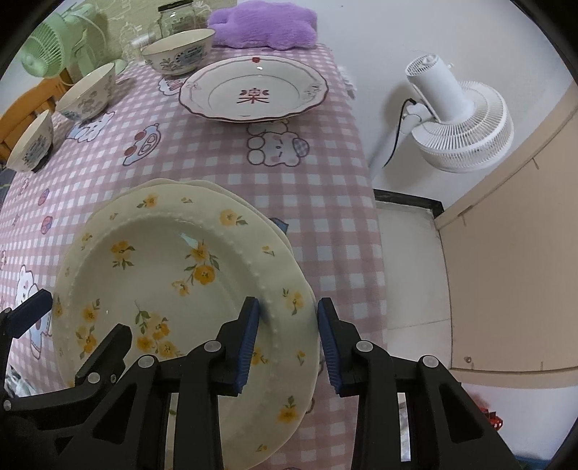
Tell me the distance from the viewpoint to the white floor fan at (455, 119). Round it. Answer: 12 in
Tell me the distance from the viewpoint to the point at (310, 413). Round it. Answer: 5 in
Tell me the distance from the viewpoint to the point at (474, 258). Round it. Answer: 30 in
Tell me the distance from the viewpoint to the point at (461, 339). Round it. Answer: 31 in
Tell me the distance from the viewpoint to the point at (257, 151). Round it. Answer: 8 in
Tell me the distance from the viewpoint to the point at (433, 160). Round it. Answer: 15 in
